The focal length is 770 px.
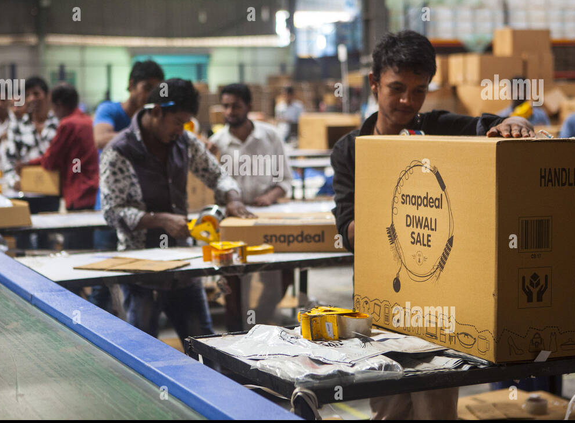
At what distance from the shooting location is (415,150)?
1.81 m

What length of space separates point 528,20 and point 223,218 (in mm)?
9064

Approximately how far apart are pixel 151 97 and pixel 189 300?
883 mm

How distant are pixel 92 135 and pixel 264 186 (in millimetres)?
1153

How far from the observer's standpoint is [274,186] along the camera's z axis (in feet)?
16.0

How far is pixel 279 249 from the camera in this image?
3129 millimetres

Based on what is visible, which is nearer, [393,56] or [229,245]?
[393,56]

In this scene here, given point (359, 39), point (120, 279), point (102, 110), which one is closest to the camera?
point (120, 279)

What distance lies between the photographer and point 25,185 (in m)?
5.03

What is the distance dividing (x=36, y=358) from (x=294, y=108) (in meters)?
13.6

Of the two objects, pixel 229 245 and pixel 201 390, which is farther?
pixel 229 245

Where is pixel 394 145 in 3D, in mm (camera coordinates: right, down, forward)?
(259, -159, 1875)

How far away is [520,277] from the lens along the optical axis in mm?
1592

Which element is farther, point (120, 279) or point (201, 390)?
point (120, 279)

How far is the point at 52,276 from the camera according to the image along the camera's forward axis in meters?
2.65

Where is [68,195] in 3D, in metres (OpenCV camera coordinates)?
(-1.39, -0.10, 4.83)

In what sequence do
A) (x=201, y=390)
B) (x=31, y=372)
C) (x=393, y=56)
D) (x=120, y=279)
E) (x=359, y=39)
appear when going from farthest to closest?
(x=359, y=39) > (x=120, y=279) > (x=393, y=56) > (x=31, y=372) > (x=201, y=390)

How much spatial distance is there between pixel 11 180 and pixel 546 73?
7.17 metres

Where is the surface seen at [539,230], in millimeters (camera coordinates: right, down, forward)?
(515, 38, 1601)

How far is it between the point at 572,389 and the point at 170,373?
3.20 meters

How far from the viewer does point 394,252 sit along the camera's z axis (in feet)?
6.20

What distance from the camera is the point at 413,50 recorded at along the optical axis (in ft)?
7.15

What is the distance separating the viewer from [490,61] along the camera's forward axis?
9.31m
